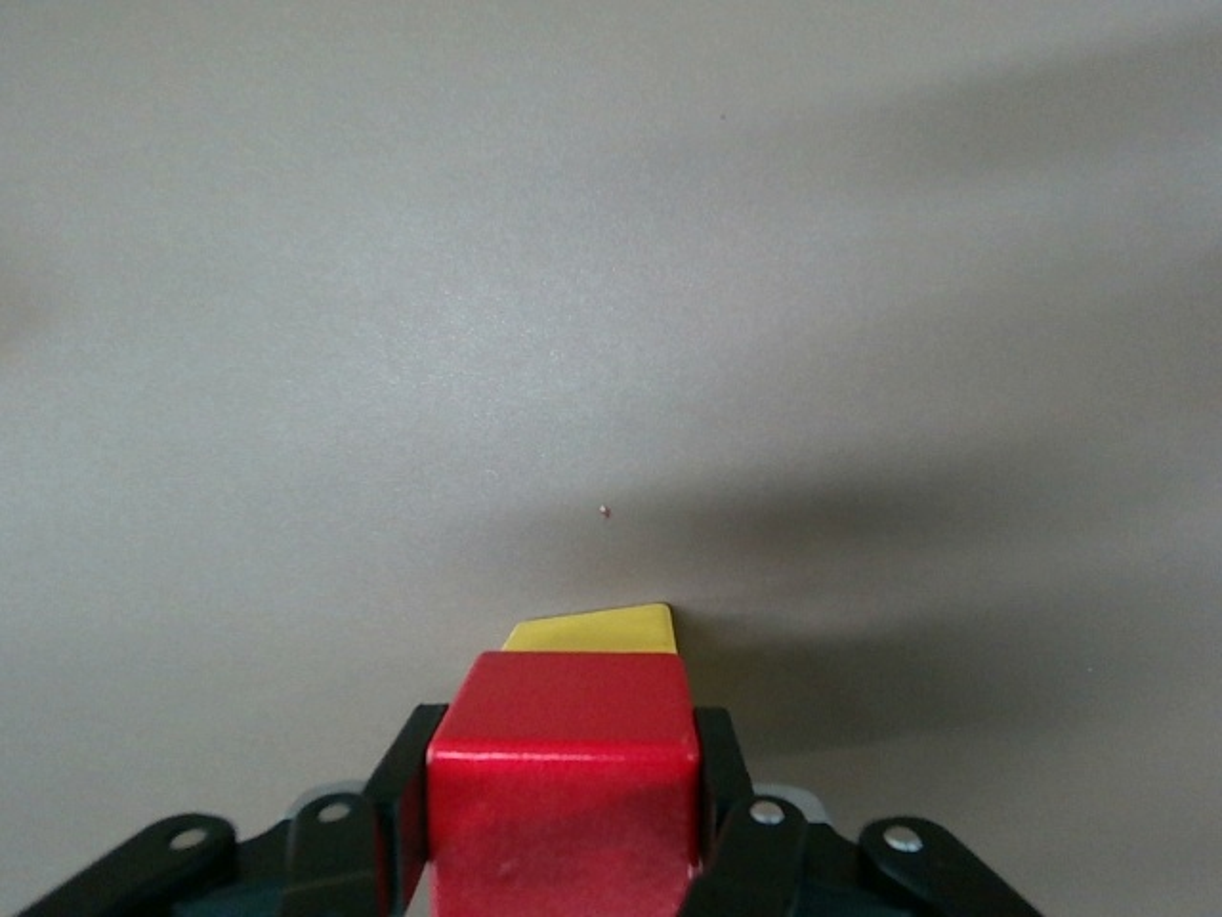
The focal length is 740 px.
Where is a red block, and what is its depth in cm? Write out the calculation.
Position in the image: (562, 784)
Opposite edges: (426, 784), (697, 784)
Span in pixels = 697 - 426 = 271 px
Real span ≈ 4.7 cm
Distance = focal length · real span / span in pixels = 740 · 4.7 / 271 = 12.8 cm
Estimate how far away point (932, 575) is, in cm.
23.3
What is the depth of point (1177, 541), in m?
0.23
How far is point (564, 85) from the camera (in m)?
0.22
